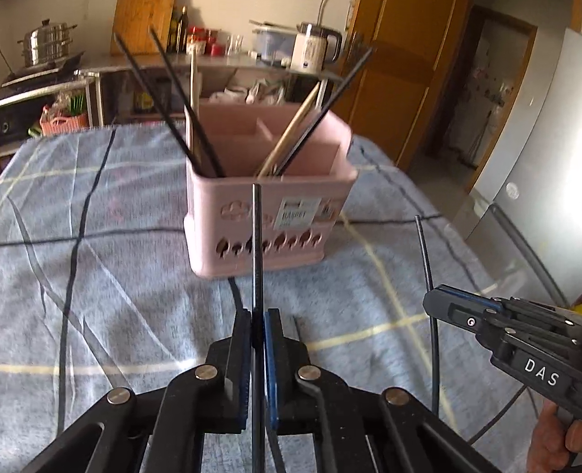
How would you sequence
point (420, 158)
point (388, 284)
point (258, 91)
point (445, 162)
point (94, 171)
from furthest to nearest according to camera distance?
point (445, 162), point (420, 158), point (258, 91), point (94, 171), point (388, 284)

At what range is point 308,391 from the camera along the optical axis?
74 millimetres

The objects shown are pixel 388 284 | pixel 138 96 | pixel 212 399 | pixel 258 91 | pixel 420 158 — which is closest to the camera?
pixel 212 399

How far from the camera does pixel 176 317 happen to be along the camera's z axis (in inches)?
8.77

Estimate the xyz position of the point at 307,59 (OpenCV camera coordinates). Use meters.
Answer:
(0.092, -0.785, 1.084)

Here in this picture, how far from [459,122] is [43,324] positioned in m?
3.885

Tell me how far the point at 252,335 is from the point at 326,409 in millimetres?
54

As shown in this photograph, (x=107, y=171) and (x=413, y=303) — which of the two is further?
(x=107, y=171)

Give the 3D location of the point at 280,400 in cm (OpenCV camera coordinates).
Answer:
(-0.2, 4.6, 7.1)

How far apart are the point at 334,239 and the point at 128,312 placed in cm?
24.4

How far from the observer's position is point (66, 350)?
0.545 ft

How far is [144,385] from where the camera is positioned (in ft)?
0.566

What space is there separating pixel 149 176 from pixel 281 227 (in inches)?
8.68

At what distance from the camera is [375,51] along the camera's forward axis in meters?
1.217

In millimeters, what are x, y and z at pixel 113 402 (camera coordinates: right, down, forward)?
(-48, 47, 57)

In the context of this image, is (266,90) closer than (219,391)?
No

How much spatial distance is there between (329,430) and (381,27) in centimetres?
162.1

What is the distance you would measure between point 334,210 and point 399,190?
0.273 meters

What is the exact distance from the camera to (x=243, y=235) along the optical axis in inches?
9.88

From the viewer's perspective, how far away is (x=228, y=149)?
0.230 meters

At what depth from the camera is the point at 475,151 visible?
327.6 cm

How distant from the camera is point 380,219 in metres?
0.404

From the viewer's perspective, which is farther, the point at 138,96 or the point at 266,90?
the point at 266,90
